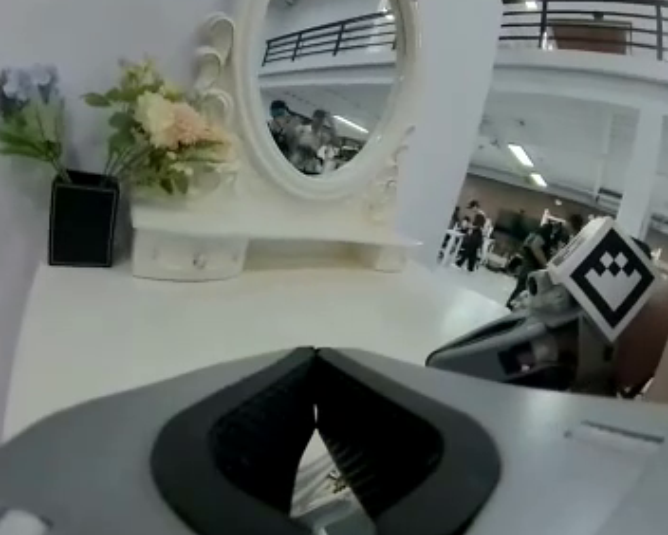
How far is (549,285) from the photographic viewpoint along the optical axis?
0.237m

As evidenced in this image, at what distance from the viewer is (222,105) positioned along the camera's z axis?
0.407 metres

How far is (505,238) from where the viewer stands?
463.1cm

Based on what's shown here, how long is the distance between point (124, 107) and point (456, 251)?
506.5 cm

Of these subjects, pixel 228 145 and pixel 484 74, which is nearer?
pixel 228 145

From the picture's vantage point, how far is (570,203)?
421.9 cm

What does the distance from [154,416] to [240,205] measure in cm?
50.7

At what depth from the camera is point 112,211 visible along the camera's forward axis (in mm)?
316

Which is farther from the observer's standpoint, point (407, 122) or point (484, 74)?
point (484, 74)

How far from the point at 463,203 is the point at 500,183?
821mm

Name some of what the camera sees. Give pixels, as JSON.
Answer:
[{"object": "railed mezzanine", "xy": [617, 23]}]

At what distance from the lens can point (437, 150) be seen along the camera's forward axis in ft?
3.085

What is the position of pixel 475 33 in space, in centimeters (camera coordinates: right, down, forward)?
(59.4, -89.9, 84.2)

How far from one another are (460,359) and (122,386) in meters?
0.300

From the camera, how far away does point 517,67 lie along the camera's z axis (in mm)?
2149

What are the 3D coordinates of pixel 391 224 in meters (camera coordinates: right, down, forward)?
(0.181, -0.130, 0.878)

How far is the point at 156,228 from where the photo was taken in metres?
0.336

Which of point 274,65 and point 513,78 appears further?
point 513,78
